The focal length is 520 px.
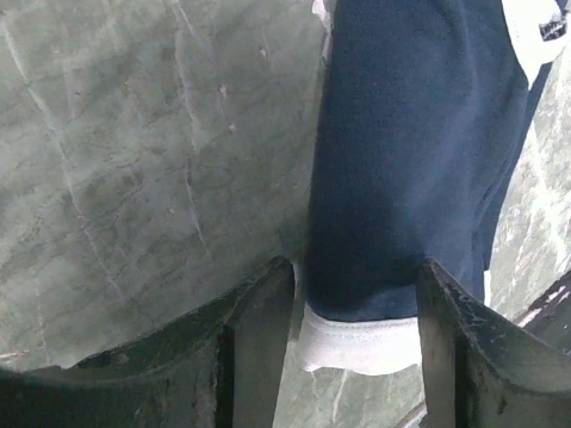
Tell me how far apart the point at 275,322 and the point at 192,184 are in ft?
0.130

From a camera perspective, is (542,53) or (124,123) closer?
(124,123)

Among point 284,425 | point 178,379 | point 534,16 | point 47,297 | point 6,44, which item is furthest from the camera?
point 284,425

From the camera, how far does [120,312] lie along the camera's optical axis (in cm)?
13.5

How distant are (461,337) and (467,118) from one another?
0.091 m

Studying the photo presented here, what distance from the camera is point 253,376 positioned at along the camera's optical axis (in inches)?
3.89

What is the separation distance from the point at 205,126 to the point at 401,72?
0.053 m

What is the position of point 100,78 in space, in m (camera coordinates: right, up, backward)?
(-0.037, 0.028, -0.113)

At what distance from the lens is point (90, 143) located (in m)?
0.117

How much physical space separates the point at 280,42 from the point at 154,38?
0.030m

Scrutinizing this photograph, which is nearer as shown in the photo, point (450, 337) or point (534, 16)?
point (450, 337)

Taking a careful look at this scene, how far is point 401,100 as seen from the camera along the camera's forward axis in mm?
137

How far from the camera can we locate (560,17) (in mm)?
158

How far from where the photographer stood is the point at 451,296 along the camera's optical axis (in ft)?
0.341

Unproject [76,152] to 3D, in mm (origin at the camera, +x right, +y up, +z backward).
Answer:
(-43, 13, -116)

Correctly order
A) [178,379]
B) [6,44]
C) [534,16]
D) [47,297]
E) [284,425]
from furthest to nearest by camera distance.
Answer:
1. [284,425]
2. [534,16]
3. [47,297]
4. [6,44]
5. [178,379]

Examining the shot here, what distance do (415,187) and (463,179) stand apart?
2.5 cm

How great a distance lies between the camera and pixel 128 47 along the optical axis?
113 millimetres

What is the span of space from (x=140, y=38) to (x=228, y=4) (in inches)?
0.83

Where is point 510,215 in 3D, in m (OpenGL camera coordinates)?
(0.095, -0.001, -0.205)

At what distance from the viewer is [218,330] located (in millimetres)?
92

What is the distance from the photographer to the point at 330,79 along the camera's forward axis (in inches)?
5.32

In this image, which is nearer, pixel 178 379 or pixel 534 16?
pixel 178 379
